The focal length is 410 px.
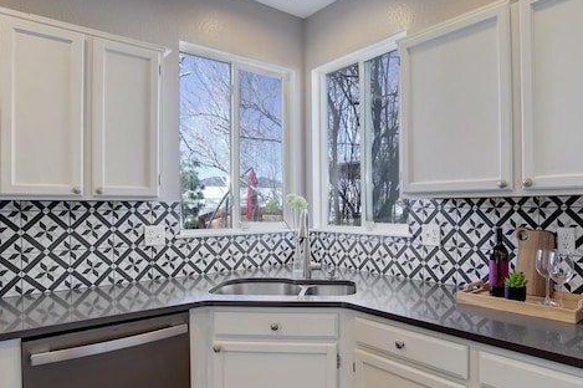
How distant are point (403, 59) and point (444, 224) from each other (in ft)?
2.85

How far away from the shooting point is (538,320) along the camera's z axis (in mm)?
1435

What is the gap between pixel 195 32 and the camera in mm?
2675

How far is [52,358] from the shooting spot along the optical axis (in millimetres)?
1549

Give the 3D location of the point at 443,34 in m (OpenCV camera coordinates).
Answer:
(0.66, -0.70, 1.78)

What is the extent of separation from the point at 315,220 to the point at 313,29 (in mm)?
1397

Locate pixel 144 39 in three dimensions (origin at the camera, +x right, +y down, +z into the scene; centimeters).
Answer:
(-83, -89, 249)

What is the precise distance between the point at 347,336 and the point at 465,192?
816 mm

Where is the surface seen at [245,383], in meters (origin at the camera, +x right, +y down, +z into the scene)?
(-0.21, 0.87, 1.89)

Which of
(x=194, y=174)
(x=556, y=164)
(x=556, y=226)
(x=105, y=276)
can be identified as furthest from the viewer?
(x=194, y=174)

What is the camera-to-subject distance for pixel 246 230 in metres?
2.84

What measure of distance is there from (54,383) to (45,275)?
0.72m

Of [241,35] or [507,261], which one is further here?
[241,35]

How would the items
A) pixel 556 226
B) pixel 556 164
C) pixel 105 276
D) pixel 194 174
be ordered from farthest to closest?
pixel 194 174
pixel 105 276
pixel 556 226
pixel 556 164

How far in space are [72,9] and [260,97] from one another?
47.7 inches

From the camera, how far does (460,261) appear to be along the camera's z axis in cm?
204

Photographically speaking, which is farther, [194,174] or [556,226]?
[194,174]

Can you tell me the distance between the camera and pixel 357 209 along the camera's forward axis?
2789 mm

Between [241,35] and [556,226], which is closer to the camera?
[556,226]

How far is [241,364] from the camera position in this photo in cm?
190

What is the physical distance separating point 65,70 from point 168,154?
0.73 metres

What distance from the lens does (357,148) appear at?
2.81 metres

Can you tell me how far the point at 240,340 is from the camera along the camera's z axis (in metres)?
1.90
